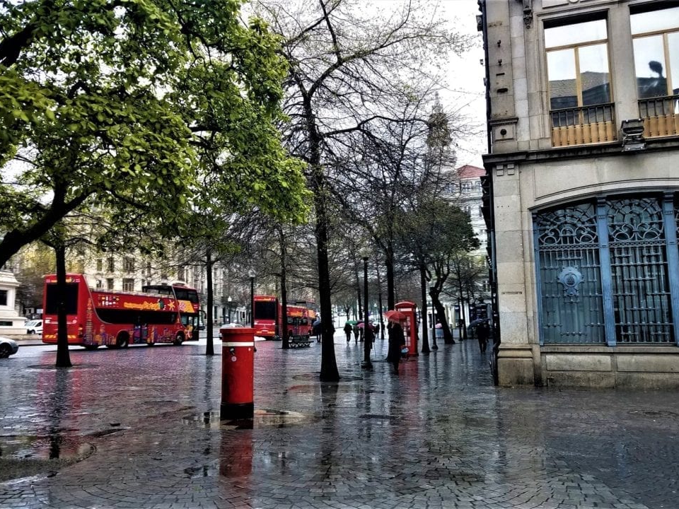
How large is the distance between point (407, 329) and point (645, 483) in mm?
19045

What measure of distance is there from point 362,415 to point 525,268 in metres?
5.72

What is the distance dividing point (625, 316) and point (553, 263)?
1913 millimetres

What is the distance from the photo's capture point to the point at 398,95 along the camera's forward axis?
13.5 meters

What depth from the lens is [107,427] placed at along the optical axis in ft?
27.5

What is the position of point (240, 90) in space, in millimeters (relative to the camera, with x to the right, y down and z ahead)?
(-1707, -2813, 9357)

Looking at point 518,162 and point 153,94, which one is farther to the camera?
point 518,162

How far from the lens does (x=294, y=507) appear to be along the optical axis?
4.69m

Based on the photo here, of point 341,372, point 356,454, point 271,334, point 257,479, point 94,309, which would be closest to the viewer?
point 257,479

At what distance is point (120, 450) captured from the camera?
681 centimetres

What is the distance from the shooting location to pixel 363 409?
32.0 feet

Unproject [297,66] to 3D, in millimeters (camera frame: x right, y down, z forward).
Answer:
(-1023, -4565, 13227)

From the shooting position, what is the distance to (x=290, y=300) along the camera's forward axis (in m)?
60.6

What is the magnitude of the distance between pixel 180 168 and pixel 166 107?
1206 mm

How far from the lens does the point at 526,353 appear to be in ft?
40.5

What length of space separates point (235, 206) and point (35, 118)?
447 cm

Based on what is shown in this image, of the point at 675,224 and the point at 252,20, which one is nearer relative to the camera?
the point at 252,20

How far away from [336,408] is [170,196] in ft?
16.0

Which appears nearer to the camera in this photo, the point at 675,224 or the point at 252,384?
the point at 252,384

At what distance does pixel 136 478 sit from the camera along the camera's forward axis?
18.3 ft

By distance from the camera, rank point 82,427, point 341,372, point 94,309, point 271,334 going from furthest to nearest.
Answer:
point 271,334
point 94,309
point 341,372
point 82,427

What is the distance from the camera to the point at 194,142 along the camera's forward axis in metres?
8.78

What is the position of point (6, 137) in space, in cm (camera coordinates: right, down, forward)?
(-343, -121, 564)
